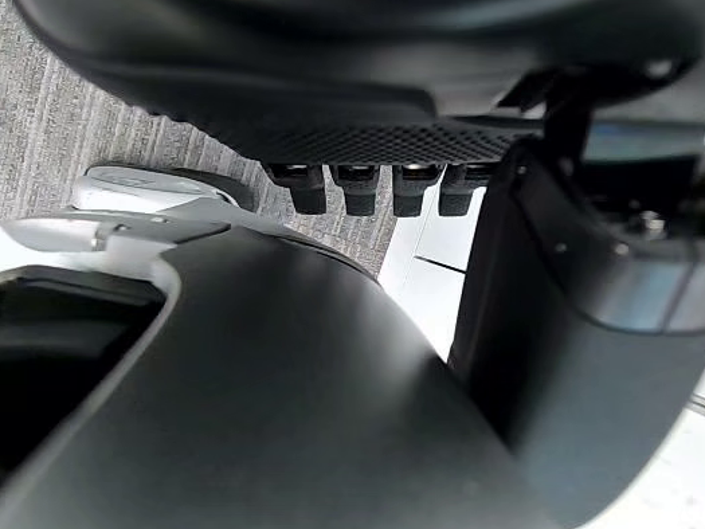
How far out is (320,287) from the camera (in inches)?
2.99

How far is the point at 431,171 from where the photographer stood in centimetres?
12.7

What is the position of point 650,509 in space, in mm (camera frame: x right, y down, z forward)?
(179, 148, 215)

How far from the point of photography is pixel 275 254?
89 mm

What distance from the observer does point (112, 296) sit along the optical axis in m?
0.08

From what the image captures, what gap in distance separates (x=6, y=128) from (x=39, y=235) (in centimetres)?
53.3

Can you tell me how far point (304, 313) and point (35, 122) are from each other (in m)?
0.58

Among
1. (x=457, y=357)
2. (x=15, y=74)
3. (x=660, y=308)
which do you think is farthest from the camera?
(x=15, y=74)

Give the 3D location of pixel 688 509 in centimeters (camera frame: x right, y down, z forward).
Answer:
(18.9, 13.8, 19.8)

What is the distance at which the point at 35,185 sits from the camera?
1.674ft

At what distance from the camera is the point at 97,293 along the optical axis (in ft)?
0.25

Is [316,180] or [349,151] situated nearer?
[349,151]

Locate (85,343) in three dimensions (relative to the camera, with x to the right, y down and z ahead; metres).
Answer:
(-0.044, 0.013, 0.070)

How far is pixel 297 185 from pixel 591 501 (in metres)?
0.12

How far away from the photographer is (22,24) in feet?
1.57

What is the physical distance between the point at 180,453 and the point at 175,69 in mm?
46

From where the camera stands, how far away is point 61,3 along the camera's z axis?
0.157 feet

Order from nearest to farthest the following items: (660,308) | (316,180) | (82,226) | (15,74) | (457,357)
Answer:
(660,308)
(457,357)
(82,226)
(316,180)
(15,74)

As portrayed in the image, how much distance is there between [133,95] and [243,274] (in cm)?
3.3

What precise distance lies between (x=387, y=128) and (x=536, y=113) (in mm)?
26

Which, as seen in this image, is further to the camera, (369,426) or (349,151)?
(349,151)

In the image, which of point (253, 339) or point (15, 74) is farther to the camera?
point (15, 74)

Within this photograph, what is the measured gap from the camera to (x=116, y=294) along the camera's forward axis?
0.08 meters
